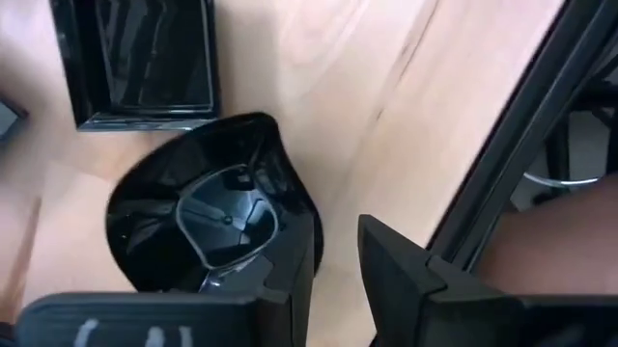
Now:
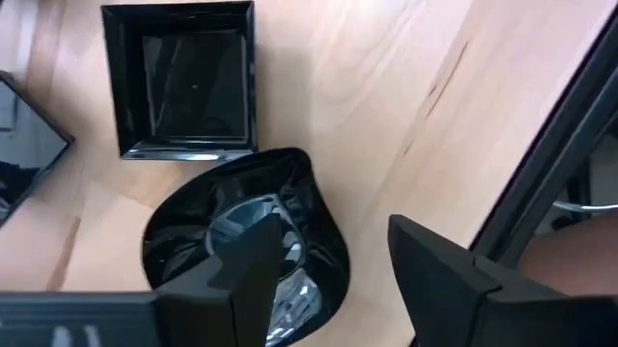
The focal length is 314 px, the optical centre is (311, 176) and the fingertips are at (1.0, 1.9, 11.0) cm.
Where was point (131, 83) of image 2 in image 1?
[85, 50]
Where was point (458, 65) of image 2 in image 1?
[428, 26]
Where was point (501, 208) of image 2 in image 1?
[469, 185]
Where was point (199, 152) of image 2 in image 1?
[160, 122]
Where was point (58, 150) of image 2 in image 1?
[8, 125]
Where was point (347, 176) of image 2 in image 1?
[317, 145]
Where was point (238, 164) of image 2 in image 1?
[203, 132]
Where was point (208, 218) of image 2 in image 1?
[176, 192]
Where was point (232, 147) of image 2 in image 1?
[195, 116]
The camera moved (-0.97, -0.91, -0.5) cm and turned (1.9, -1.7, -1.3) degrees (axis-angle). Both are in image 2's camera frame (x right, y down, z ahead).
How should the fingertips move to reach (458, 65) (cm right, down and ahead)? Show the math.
In image 1: (428, 26)
Lens distortion: small
Without the rotation = (428, 26) rotated by (-1.9, 1.7, 1.3) degrees = (440, 40)
Disparity in y = 40 - 65 = -25 px
Pixels from centre = 40 - 176 = -136 px
Depth = (focal length * move down - pixels from centre * move ahead) / disparity = (314 * (-0.91) - (-136) * (-0.5)) / (-25) = (-285.74 - 68) / (-25) = -353.74 / (-25) = 14.1 cm
Right of the camera = (x - centre x) * depth / focal length = (458 - 311) * 14.1 / 314 = 6.6 cm
Down from the camera = (y - centre y) * depth / focal length = (65 - 176) * 14.1 / 314 = -5.0 cm
Offset = (right, down, depth) - fingertips = (6.6, -5.0, 14.1) - (1.0, 1.9, 11.0) = (5.6, -6.9, 3.1) cm
Would closing now pinch that exact spot? no
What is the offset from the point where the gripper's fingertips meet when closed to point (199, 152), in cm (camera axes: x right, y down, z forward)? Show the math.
In image 1: (160, 122)
Lens distortion: small
Without the rotation = (160, 122) rotated by (-1.9, 1.7, 1.3) degrees = (173, 130)
Disparity in x = 173 - 199 = -26 px
Pixels from centre = 173 - 311 = -138 px
Depth = (focal length * move right - pixels from centre * move ahead) / disparity = (314 * (-0.97) - (-138) * (-0.5)) / (-26) = (-304.58 - 69) / (-26) = -373.58 / (-26) = 14.4 cm
Right of the camera = (x - centre x) * depth / focal length = (199 - 311) * 14.4 / 314 = -5.1 cm
Down from the camera = (y - centre y) * depth / focal length = (152 - 176) * 14.4 / 314 = -1.1 cm
Offset = (right, down, depth) - fingertips = (-5.1, -1.1, 14.4) - (1.0, 1.9, 11.0) = (-6.1, -3.0, 3.4) cm
Would closing now pinch that exact spot? no
